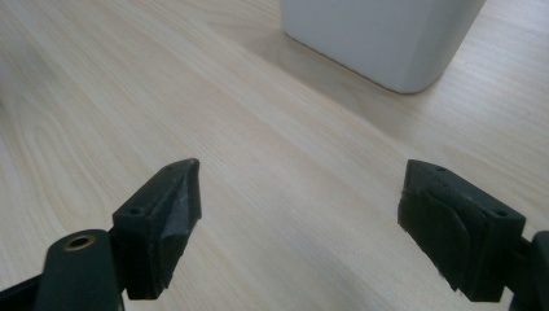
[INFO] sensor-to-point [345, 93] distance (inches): 8.7
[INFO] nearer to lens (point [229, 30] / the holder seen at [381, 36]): holder seen at [381, 36]
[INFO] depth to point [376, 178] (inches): 7.1
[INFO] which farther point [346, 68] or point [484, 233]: point [346, 68]
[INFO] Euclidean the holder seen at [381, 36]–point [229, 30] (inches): 5.9
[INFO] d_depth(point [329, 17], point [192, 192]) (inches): 4.6
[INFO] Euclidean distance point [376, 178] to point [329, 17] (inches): 4.8
